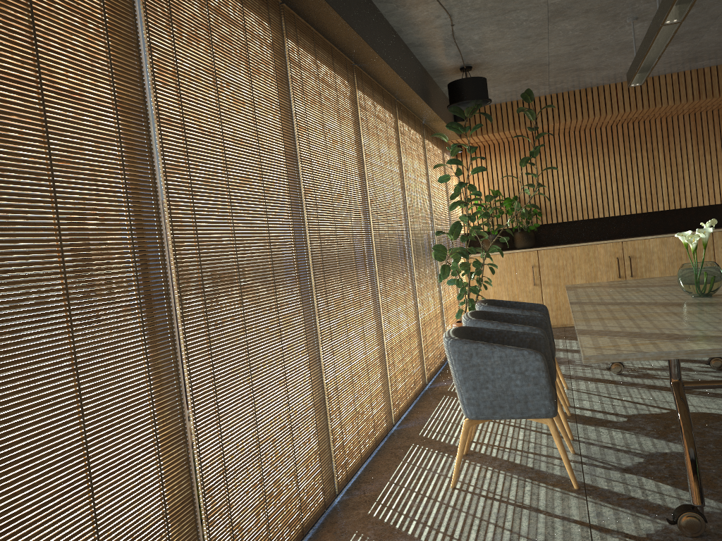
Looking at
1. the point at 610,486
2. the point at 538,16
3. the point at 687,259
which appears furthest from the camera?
the point at 687,259

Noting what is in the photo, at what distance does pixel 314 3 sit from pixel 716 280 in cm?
328

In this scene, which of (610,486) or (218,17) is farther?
(610,486)

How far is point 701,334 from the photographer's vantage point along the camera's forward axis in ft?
10.1

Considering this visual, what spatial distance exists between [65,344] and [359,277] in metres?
3.00

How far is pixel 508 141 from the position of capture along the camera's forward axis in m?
10.6

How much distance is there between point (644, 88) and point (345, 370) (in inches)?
270

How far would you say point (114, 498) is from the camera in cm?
201

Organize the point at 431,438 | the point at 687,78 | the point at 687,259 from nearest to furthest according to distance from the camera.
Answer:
1. the point at 431,438
2. the point at 687,78
3. the point at 687,259

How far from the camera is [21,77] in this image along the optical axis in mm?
1816

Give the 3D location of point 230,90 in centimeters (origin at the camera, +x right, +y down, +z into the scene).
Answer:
(-64, -88, 304)

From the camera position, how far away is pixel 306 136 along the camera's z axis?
13.0 ft

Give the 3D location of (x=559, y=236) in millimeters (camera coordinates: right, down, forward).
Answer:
(3319, -572, 10455)

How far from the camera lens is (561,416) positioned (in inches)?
180

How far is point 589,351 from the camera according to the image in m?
2.97

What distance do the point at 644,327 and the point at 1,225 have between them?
10.2 ft

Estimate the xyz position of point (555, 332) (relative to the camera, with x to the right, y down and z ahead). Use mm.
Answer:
(2910, 924, 9367)

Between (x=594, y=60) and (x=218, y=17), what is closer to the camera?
(x=218, y=17)

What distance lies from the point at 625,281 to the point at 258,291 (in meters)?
4.47

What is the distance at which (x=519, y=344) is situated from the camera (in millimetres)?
4273

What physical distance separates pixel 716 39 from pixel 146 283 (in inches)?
292

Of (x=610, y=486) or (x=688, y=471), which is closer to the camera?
(x=688, y=471)

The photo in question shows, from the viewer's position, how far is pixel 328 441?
3.82m
